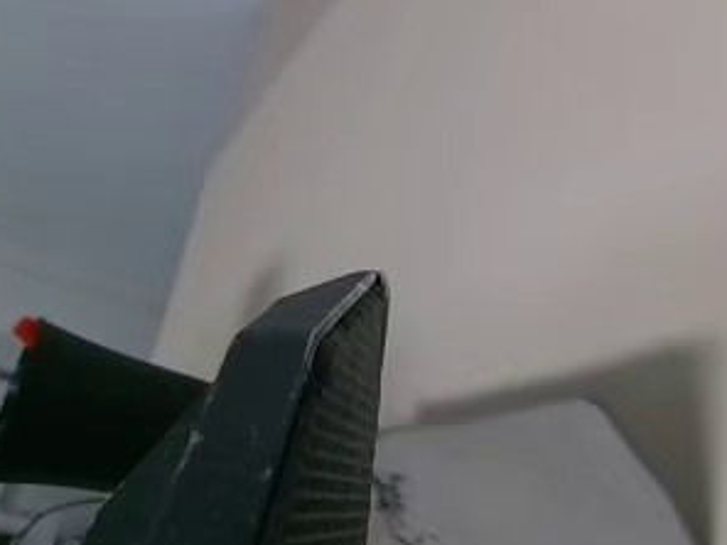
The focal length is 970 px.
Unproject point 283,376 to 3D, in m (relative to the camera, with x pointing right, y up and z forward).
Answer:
(-0.006, -0.008, 0.074)

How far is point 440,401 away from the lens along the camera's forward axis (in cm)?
32.1

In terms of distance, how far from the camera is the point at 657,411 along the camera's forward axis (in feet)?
0.697

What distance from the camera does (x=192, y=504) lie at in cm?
6.5

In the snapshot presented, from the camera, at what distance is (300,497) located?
69 mm

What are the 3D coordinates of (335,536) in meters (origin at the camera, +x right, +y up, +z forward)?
(-0.002, -0.020, 0.077)

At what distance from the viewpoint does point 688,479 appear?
19.8 centimetres

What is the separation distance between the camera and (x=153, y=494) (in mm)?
67

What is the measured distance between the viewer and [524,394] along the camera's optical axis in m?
0.264

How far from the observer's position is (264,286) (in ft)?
2.028

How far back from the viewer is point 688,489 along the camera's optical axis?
0.197 meters
